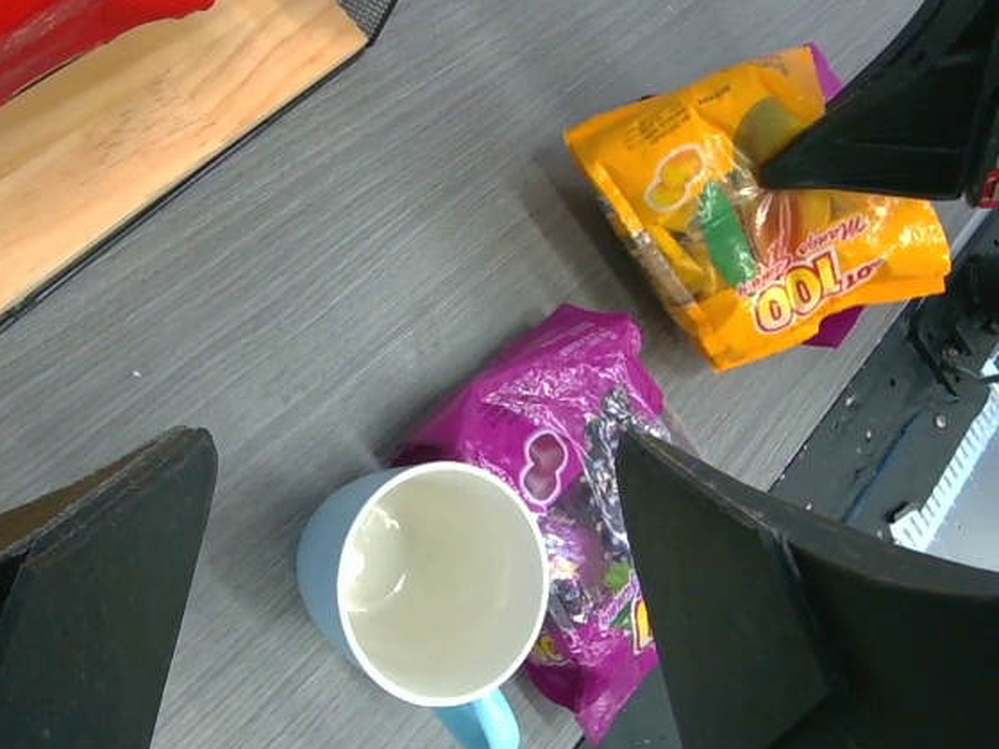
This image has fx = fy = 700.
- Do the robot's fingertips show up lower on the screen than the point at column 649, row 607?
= no
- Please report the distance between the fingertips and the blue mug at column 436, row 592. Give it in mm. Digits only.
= 175
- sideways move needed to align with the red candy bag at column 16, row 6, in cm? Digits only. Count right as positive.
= -6
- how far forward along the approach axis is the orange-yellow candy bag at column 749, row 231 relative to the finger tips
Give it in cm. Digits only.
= 18
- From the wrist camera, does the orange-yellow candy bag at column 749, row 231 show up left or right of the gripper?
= right
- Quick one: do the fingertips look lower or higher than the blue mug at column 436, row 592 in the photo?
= higher
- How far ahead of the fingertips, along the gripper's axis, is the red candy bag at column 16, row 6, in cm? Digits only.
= 3
